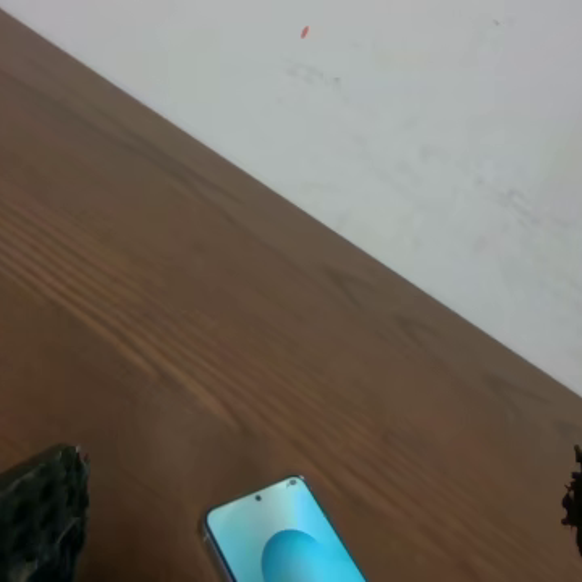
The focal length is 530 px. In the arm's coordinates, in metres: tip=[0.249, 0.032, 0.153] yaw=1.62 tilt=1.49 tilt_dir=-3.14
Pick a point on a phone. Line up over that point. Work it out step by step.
Phone: at (270, 534)
Where the gripper would land: below the image
Gap right in the image: about 0.060 m
Gap up in the image: about 0.095 m
Image right, in the arm's axes = (cos(yaw), sin(yaw)) = (cos(1.62), sin(1.62)) = (-0.049, 0.999)
Image up, in the arm's axes = (-sin(yaw), cos(yaw)) = (-0.999, -0.049)
Move = gap right * image right + gap up * image up = 0.060 * (-0.049, 0.999) + 0.095 * (-0.999, -0.049) = (-0.098, 0.055) m
Goal = tip + move = (0.249, 0.032) + (-0.098, 0.055) = (0.151, 0.087) m
Length of the move = sqrt((-0.098)^2 + 0.055^2) = 0.112 m
Already lined up (within 0.02 m)? 0.112 >= 0.02, so no
